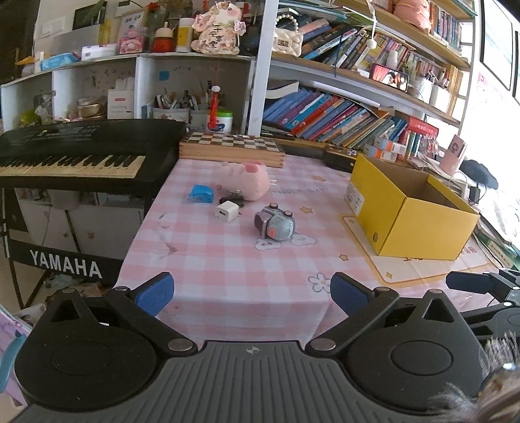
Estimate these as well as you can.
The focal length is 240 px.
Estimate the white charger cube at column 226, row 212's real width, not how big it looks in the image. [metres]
Approx. 0.038 m.
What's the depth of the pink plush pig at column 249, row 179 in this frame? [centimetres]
Approx. 43.0 cm.
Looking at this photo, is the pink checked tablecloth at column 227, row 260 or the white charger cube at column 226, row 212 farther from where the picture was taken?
The white charger cube.
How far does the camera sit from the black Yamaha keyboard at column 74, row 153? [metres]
Approx. 0.540 m.
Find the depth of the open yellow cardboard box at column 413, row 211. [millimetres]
Approx. 328 mm.
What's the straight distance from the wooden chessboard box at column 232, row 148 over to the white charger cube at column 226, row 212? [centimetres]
Approx. 29.1 cm.
